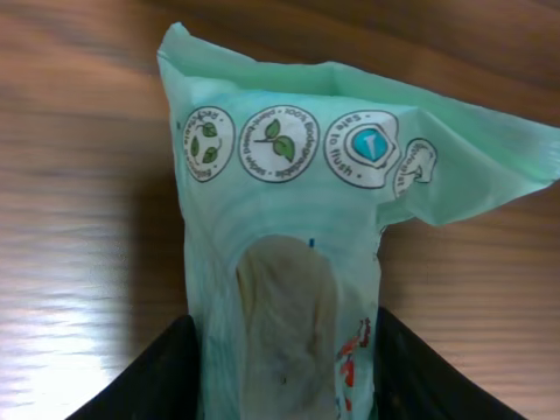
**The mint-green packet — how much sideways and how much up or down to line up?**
1.1 cm to the right, then 4.9 cm up

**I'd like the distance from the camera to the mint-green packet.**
7.7 cm

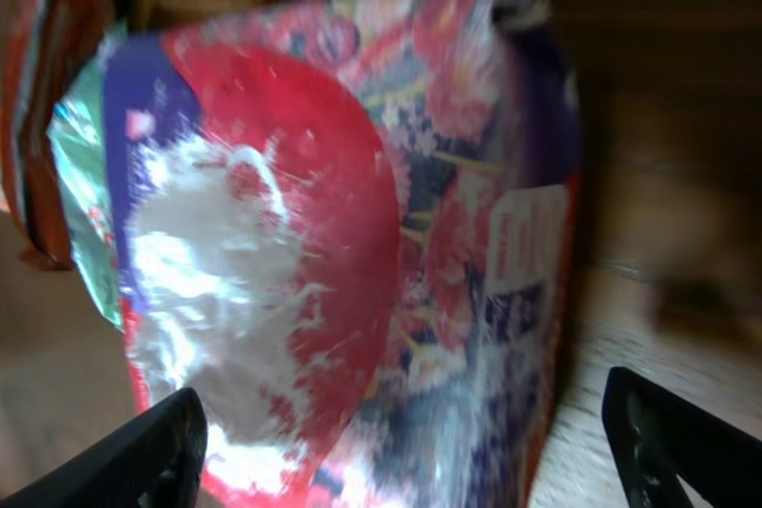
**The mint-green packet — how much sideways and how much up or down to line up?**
10.4 cm to the left, then 4.7 cm up

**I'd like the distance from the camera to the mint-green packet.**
14.9 cm

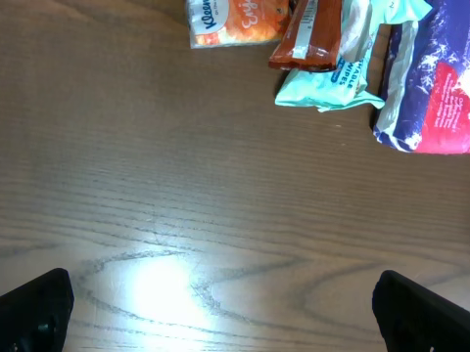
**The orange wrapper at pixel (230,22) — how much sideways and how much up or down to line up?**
0.7 cm to the right, then 7.1 cm up

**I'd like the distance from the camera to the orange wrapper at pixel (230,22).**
22.1 cm

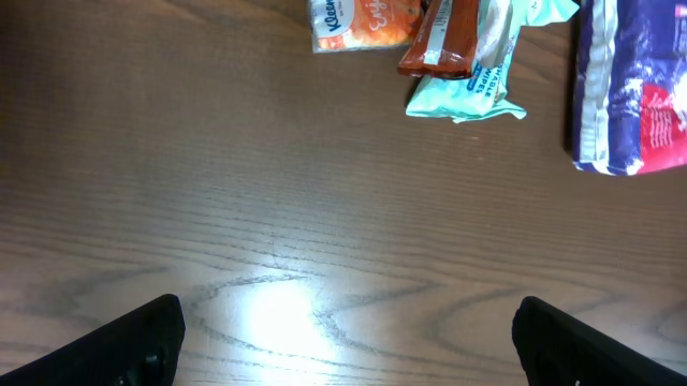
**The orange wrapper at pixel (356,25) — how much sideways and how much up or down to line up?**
0.7 cm to the right, then 7.1 cm up

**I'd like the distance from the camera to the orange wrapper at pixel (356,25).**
22.1 cm

